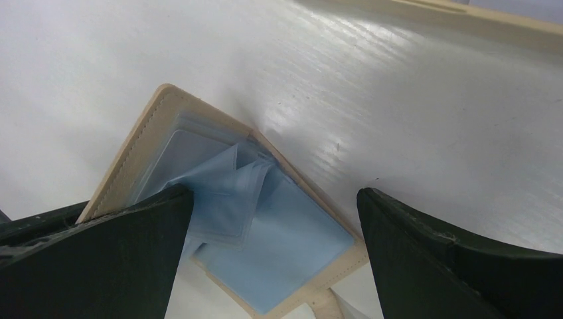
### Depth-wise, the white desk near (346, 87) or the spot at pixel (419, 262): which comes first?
the spot at pixel (419, 262)

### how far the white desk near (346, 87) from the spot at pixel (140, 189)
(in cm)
around 11.0 cm

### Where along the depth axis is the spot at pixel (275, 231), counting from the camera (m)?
around 0.178 m

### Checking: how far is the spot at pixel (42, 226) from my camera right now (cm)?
around 12.2 cm

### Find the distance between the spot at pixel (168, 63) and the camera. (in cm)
around 18.0 cm

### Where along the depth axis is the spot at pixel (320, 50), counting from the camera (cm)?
around 14.2 cm

